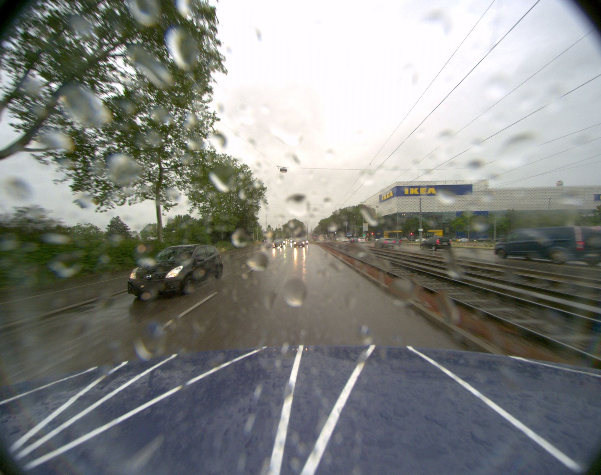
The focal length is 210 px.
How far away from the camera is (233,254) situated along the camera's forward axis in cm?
2413

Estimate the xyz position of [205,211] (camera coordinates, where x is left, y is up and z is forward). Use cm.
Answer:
(1697, 494, 3707)

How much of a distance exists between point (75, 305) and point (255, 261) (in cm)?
1015

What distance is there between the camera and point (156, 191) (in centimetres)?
1654

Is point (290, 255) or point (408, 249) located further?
point (408, 249)

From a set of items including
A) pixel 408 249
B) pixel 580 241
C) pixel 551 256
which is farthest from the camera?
pixel 408 249

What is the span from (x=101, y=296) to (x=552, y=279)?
52.0 feet

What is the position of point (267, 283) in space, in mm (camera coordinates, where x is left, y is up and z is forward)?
(1280, -1646, 7955)

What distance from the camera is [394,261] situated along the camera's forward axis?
13721 mm

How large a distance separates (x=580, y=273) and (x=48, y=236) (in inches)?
950

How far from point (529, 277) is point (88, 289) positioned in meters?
17.0

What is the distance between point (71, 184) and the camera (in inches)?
440

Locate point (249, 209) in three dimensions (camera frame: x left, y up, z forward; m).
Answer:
(8.15, 4.75, 33.21)

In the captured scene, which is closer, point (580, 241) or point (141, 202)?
point (580, 241)

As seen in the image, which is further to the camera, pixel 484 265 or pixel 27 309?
pixel 484 265

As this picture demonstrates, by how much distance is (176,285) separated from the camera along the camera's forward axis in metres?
5.81

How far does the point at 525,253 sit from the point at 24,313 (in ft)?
73.7

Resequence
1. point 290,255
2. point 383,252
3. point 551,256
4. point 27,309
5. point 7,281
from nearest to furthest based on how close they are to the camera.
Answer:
point 27,309, point 7,281, point 551,256, point 290,255, point 383,252

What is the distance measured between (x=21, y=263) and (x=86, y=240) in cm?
399

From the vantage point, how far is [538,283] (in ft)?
24.2

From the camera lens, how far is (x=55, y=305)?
5.81 metres

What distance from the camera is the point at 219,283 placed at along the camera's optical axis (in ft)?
27.3

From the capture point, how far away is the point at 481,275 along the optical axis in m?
9.23
